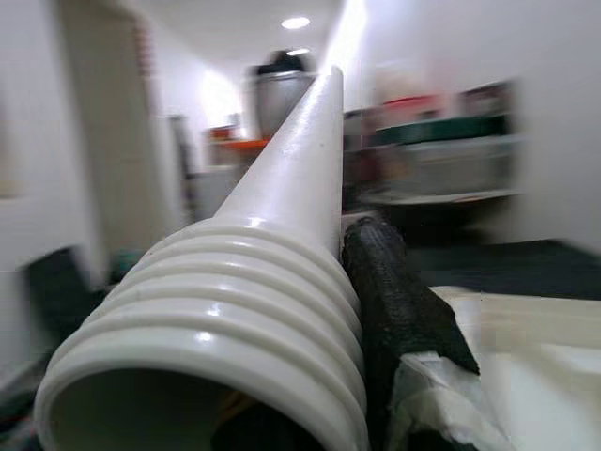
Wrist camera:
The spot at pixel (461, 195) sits thirty-seven inches from the camera.
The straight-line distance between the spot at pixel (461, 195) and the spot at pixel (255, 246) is thirty-eight inches.
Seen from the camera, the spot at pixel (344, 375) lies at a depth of three inches.
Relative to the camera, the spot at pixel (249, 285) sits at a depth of three inches.
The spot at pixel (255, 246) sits three inches from the camera.
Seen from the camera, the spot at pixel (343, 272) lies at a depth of three inches.
